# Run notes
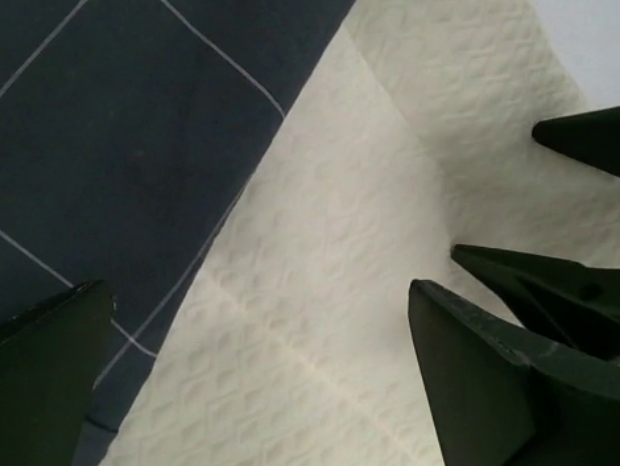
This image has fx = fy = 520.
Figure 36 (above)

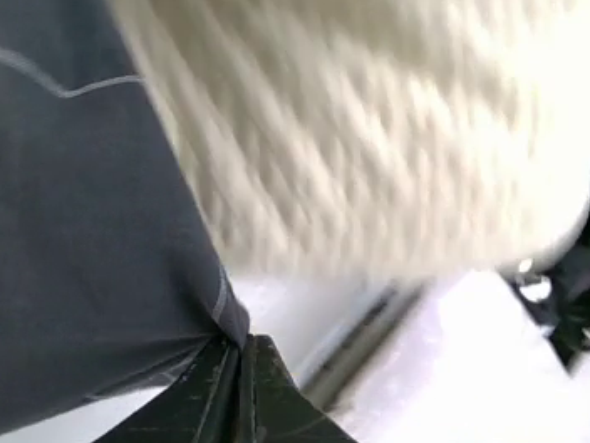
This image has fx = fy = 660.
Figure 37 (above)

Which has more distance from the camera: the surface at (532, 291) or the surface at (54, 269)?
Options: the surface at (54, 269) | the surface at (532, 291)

the surface at (532, 291)

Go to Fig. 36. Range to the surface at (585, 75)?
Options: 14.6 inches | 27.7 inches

14.6 inches

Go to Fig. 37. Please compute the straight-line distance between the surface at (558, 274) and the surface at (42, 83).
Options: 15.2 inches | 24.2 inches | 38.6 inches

15.2 inches

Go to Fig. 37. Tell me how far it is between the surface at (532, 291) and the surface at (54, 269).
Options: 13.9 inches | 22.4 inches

13.9 inches

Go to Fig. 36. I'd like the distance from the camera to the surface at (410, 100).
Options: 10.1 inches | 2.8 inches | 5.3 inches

10.1 inches

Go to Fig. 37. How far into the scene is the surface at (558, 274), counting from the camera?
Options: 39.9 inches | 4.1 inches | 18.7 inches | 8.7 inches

18.7 inches

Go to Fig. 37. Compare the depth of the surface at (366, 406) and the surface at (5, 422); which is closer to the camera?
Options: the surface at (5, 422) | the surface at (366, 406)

the surface at (5, 422)

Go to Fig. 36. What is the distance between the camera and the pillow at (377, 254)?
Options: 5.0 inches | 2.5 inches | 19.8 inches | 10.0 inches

10.0 inches

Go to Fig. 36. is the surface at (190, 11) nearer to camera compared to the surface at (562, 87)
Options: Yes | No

Yes

